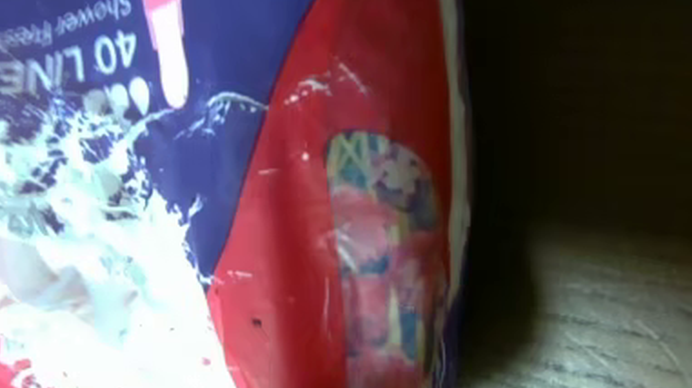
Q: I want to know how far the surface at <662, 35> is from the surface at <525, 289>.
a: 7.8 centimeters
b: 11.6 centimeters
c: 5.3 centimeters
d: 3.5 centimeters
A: c
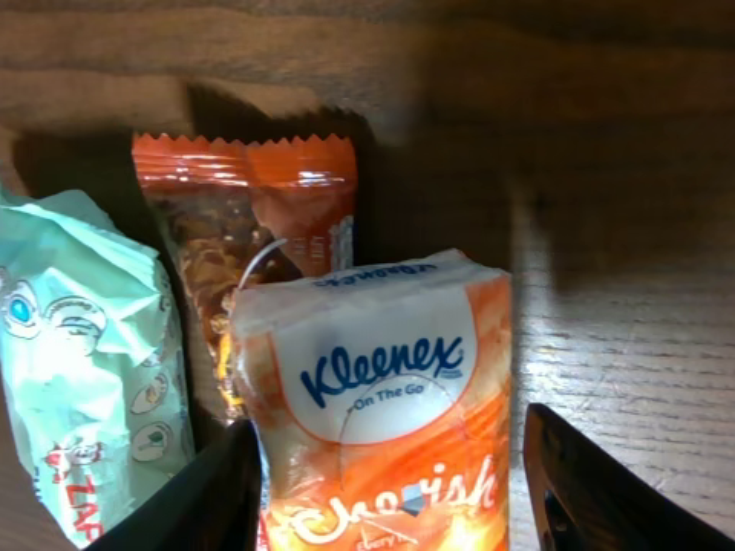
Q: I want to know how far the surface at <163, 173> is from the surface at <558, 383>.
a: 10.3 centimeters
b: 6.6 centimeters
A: a
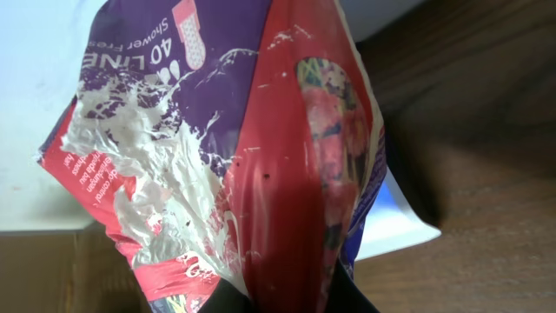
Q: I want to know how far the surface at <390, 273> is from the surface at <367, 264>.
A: 1.8 centimeters
